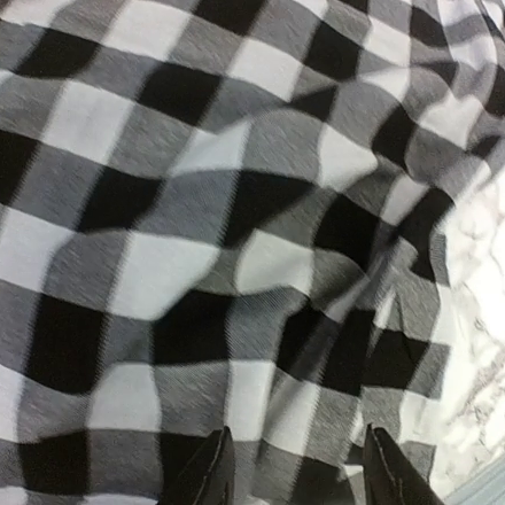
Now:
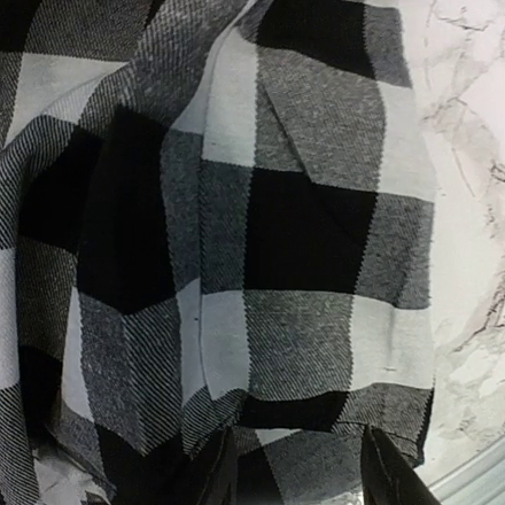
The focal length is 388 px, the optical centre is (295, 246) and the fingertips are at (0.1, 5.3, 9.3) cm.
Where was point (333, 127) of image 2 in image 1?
[419, 311]
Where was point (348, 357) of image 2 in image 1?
[398, 424]
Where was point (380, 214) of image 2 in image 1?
[429, 351]
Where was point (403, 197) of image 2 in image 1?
[441, 344]
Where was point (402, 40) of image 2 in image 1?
[446, 255]
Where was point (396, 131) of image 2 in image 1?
[443, 312]
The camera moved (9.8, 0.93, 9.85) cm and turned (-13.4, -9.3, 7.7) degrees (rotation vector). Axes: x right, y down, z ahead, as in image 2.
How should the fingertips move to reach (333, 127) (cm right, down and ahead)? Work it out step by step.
Match in image 1: (419, 311)
Lens distortion: small
With the camera's turn undone = (419, 311) rotated by (13.4, 9.3, -7.7) degrees = (494, 198)
Disparity in x = 494 - 333 = 161 px
Pixels from centre = 494 - 295 = 199 px
Depth = (focal length * move right - pixels from centre * move ahead) / disparity = (388 * 9.8 - 199 * 9.85) / 161 = (3802.4 - 1960.15) / 161 = 1842.25 / 161 = 11.4 cm
Right of the camera = (x - centre x) * depth / focal length = (333 - 295) * 11.4 / 388 = 1.1 cm
Down from the camera = (y - centre y) * depth / focal length = (127 - 246) * 11.4 / 388 = -3.5 cm
Offset = (right, down, depth) - fingertips = (1.1, -3.5, 11.4) - (0.1, 5.3, 9.3) = (1.0, -8.8, 2.1) cm
Between the fingers? no
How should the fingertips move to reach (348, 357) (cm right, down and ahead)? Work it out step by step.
Match in image 1: (398, 424)
Lens distortion: too large to triangulate
Depth ~ 13.5 cm
Right of the camera = (x - centre x) * depth / focal length = (348 - 295) * 13.5 / 388 = 1.8 cm
Down from the camera = (y - centre y) * depth / focal length = (357 - 246) * 13.5 / 388 = 3.9 cm
Offset = (right, down, depth) - fingertips = (1.8, 3.9, 13.5) - (0.1, 5.3, 9.3) = (1.7, -1.4, 4.2) cm
Between the fingers? no
